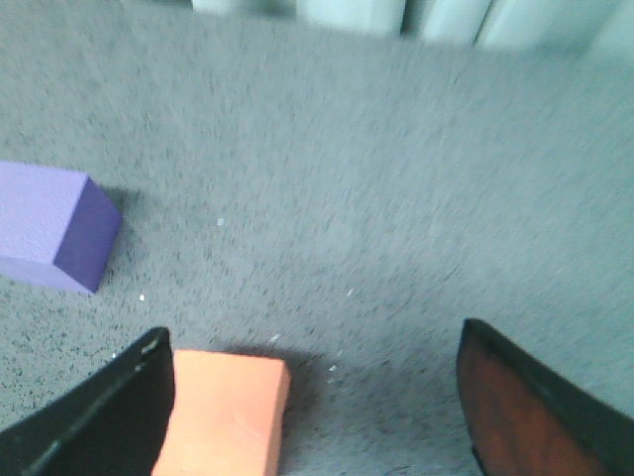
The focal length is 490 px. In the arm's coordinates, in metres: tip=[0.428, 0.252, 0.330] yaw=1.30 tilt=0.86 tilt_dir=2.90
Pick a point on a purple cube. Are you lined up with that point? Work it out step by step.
Purple cube: at (50, 239)
Where the gripper would land if lowered vertically: (338, 443)
Error right in the picture: about -0.162 m
Error up in the picture: about 0.105 m
Picture right, in the arm's axes = (cos(yaw), sin(yaw)) = (cos(1.30), sin(1.30)) = (0.267, 0.964)
Picture up, in the arm's axes = (-sin(yaw), cos(yaw)) = (-0.964, 0.267)
Move = error right * picture right + error up * picture up = -0.162 * (0.267, 0.964) + 0.105 * (-0.964, 0.267) = (-0.144, -0.128) m
Target = tip + move = (0.428, 0.252) + (-0.144, -0.128) = (0.284, 0.124) m
Length of the move = sqrt((-0.144)^2 + (-0.128)^2) = 0.193 m
Lined up (within 0.02 m)? 0.193 >= 0.02, so no
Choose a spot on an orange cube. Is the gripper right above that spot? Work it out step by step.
Orange cube: at (226, 411)
Where the gripper would land if lowered vertically: (338, 443)
Error right in the picture: about -0.055 m
Error up in the picture: about 0.011 m
Picture right, in the arm's axes = (cos(yaw), sin(yaw)) = (cos(1.30), sin(1.30)) = (0.267, 0.964)
Picture up, in the arm's axes = (-sin(yaw), cos(yaw)) = (-0.964, 0.267)
Move = error right * picture right + error up * picture up = -0.055 * (0.267, 0.964) + 0.011 * (-0.964, 0.267) = (-0.025, -0.050) m
Target = tip + move = (0.428, 0.252) + (-0.025, -0.050) = (0.403, 0.202) m
Length of the move = sqrt((-0.025)^2 + (-0.050)^2) = 0.056 m
Lined up (within 0.02 m)? 0.056 >= 0.02, so no
